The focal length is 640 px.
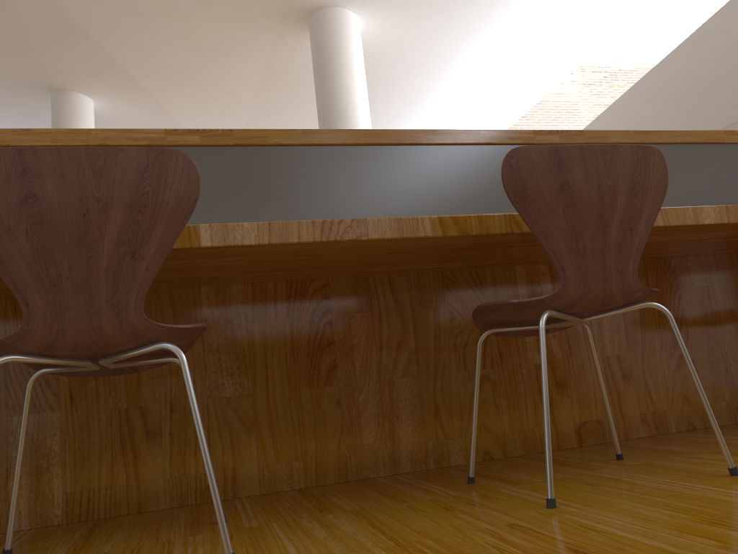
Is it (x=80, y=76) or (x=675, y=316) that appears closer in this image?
(x=675, y=316)

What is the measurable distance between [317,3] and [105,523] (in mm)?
4582

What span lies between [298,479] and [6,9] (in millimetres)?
5404

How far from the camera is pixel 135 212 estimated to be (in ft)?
3.49

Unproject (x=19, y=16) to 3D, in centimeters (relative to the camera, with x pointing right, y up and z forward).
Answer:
(-298, 221, 545)

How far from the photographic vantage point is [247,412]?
5.53 ft

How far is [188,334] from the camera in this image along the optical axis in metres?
1.14

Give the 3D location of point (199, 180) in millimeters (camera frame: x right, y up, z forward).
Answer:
(-294, 167, 1109)

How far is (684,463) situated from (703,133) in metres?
1.36

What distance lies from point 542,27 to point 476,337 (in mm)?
4368

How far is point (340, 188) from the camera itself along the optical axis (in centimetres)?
192

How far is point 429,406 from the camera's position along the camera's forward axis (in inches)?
71.5

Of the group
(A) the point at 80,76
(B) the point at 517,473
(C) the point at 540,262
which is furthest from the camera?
(A) the point at 80,76

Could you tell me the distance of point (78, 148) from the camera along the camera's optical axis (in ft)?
3.42

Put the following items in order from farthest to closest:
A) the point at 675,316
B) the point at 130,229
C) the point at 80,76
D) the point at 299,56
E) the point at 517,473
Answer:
the point at 80,76 → the point at 299,56 → the point at 675,316 → the point at 517,473 → the point at 130,229

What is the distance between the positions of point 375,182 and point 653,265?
96cm

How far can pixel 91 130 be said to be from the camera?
1.76m

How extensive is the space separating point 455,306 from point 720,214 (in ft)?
2.42

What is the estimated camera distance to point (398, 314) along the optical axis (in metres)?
1.84

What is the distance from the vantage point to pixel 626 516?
1.03 meters

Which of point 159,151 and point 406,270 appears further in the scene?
point 406,270

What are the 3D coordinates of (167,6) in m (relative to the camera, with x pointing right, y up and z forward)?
(-1.64, 2.20, 5.20)
